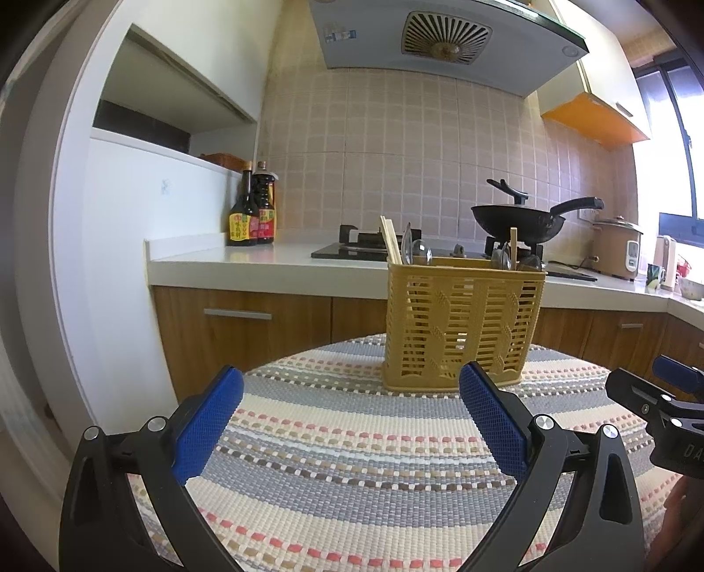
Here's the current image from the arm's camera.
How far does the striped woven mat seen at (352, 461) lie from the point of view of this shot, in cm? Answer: 19.5 cm
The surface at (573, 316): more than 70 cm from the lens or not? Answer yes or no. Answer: No
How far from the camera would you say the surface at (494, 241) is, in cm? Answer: 72.4 cm
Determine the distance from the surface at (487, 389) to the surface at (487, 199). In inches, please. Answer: 42.2 in
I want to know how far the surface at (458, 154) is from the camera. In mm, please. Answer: 912 mm
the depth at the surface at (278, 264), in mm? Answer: 435 mm
